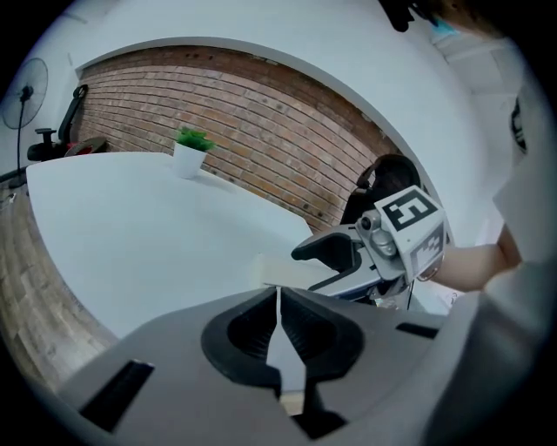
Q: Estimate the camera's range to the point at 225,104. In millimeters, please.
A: 542mm
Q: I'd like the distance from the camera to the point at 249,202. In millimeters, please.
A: 460mm
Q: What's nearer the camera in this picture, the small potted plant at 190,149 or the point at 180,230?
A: the point at 180,230
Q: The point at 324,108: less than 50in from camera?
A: yes
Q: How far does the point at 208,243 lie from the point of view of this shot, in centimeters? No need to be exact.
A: 19cm
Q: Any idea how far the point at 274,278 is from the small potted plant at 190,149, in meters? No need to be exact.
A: 0.40m
